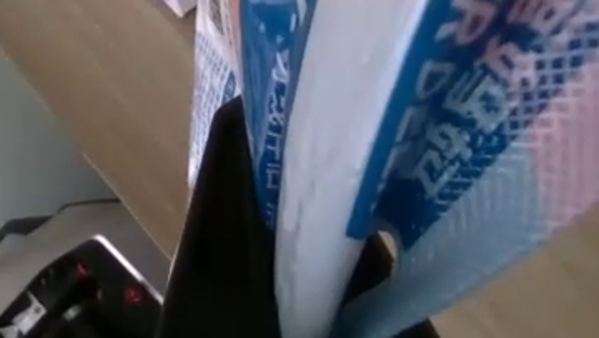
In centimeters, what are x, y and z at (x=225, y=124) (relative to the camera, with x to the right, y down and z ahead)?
(-1.3, -0.8, 9.7)

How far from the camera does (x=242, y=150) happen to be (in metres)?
0.09

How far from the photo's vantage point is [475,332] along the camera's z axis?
42.1 cm

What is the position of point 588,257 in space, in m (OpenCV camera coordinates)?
(0.203, 0.062, 0.431)

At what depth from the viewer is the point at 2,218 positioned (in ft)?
4.06

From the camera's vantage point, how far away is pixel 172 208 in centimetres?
44.7

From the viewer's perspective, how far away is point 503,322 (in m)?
0.42

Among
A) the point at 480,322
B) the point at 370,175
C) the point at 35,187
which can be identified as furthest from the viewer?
the point at 35,187

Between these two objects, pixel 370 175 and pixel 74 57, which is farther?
pixel 74 57

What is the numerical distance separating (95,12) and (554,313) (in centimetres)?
45.2

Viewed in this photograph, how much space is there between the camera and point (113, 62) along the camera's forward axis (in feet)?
1.57

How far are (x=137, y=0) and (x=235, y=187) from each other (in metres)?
0.46

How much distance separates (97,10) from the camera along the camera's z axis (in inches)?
19.28

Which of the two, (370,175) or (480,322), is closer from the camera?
(370,175)

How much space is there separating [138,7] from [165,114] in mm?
111

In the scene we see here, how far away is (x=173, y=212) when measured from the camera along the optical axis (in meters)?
0.45

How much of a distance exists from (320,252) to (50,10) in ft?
1.69
